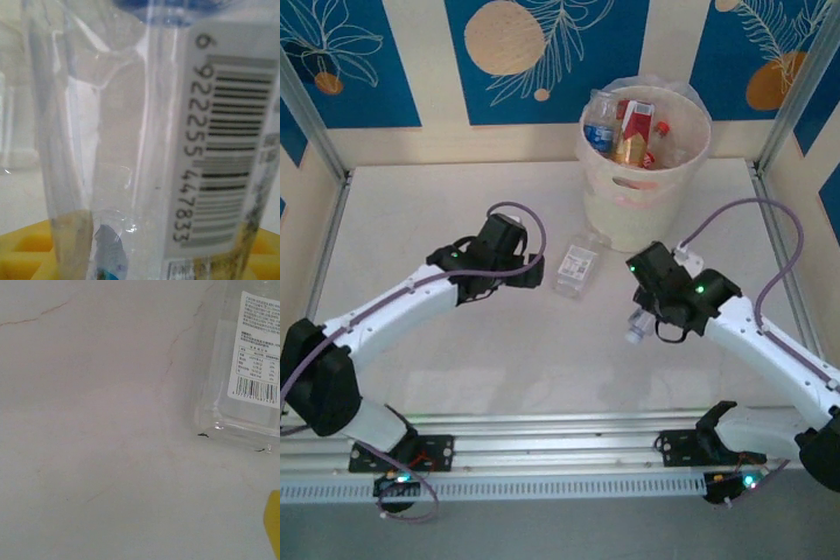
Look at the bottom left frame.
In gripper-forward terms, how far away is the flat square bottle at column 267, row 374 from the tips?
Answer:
0.130 m
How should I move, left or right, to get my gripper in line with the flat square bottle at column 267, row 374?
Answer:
right
